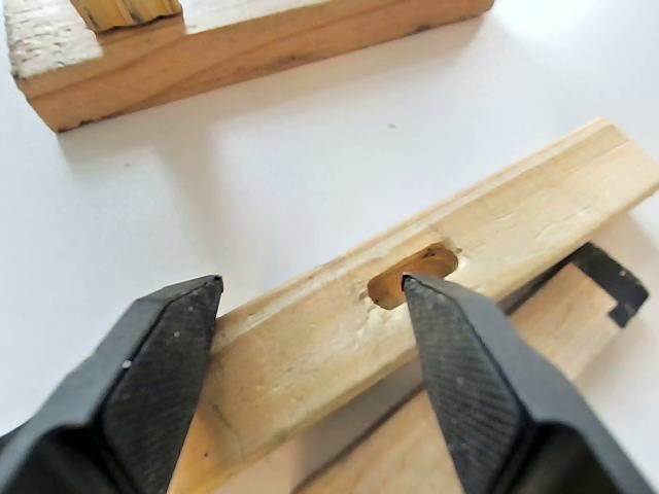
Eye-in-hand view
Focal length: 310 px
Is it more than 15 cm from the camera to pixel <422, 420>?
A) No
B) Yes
A

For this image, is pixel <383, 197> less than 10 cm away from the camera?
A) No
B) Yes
A

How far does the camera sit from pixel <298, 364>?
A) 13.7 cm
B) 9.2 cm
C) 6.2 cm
B

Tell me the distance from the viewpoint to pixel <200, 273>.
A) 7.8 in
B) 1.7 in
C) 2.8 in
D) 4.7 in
D

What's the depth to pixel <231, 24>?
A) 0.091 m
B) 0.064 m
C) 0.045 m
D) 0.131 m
D

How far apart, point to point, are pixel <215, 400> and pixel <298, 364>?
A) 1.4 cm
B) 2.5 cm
B

